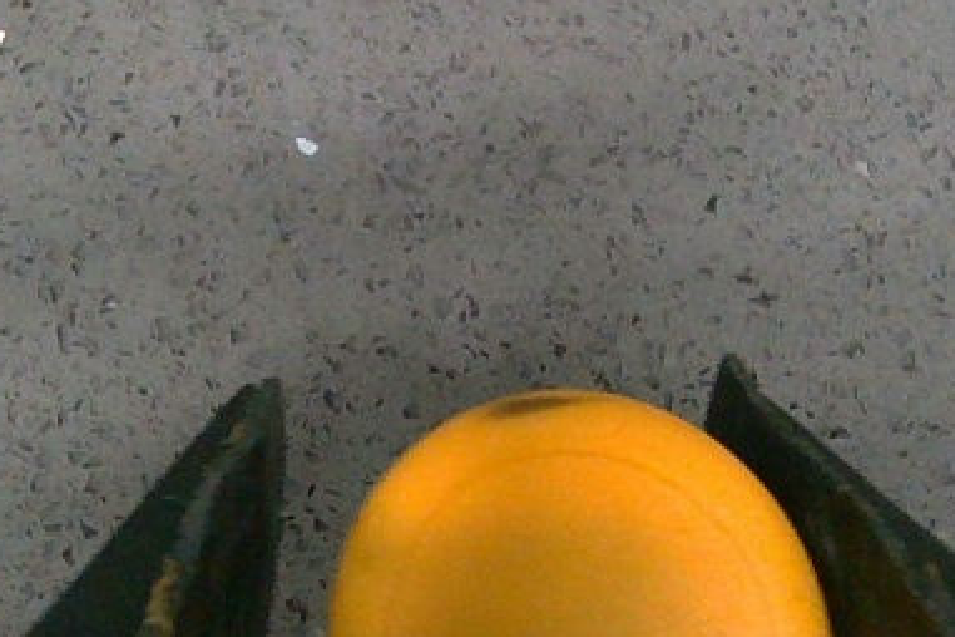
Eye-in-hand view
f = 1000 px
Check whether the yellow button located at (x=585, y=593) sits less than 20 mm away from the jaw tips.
No.
